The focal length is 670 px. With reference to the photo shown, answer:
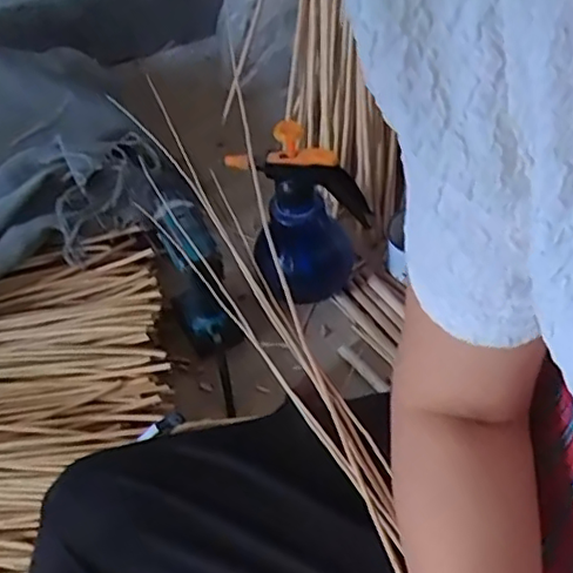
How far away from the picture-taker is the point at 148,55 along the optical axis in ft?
4.376

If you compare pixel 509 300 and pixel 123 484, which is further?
pixel 123 484

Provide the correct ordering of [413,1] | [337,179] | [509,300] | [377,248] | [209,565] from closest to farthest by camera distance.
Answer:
[413,1] → [509,300] → [209,565] → [337,179] → [377,248]

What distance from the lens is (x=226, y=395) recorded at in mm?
888

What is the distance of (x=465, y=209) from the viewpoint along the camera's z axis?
0.887ft

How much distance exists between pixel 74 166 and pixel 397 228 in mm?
474

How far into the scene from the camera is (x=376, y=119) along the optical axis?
1.062 metres

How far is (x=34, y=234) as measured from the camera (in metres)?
0.907

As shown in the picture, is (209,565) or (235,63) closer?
(209,565)

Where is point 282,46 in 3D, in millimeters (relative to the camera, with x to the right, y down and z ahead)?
(-7, -446, 1250)

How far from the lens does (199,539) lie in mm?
443

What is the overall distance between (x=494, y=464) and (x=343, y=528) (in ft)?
0.416

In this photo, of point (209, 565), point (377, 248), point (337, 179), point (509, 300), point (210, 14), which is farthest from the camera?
point (210, 14)

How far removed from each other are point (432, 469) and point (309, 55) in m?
0.851

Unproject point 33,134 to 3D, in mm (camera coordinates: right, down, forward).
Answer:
(-380, -229, 1036)

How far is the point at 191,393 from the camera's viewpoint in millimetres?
934

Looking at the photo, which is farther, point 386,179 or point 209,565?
point 386,179

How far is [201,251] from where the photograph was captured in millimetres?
805

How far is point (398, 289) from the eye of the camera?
1.011 metres

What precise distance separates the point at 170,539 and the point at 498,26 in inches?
14.64

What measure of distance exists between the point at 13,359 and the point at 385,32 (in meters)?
0.777

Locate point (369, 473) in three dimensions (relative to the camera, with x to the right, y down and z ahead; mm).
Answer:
(56, 127, 451)

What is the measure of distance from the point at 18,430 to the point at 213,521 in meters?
0.450
